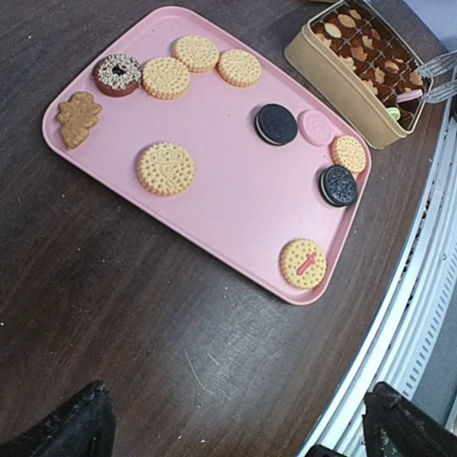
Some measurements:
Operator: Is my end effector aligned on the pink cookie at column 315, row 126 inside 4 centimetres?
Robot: No.
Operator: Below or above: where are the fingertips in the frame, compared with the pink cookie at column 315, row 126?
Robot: In the frame, the fingertips are below the pink cookie at column 315, row 126.
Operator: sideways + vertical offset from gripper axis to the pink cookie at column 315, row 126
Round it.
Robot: Go 9 centimetres to the right and 6 centimetres up.
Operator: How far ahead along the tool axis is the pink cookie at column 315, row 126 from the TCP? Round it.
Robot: The pink cookie at column 315, row 126: 30 centimetres.
